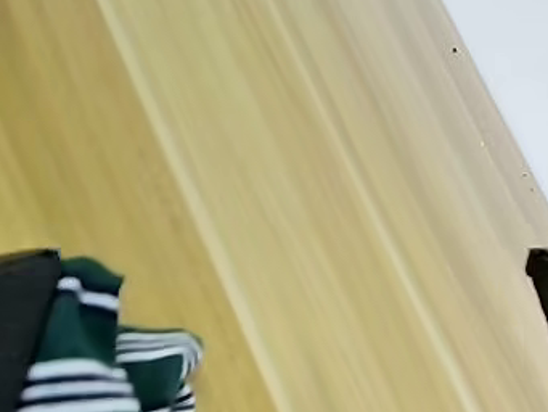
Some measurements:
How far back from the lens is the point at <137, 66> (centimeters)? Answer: About 20.3 cm from the camera.
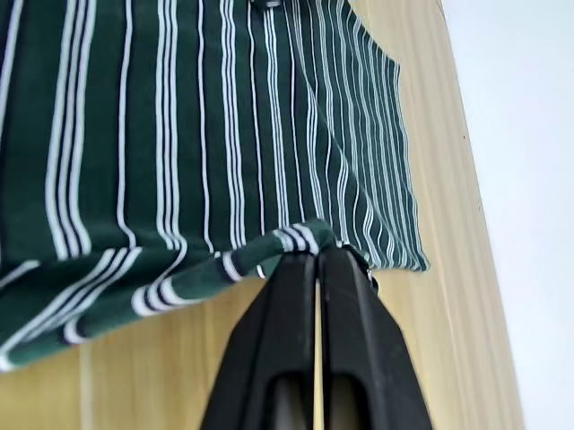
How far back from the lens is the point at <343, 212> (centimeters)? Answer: About 23.5 cm from the camera.
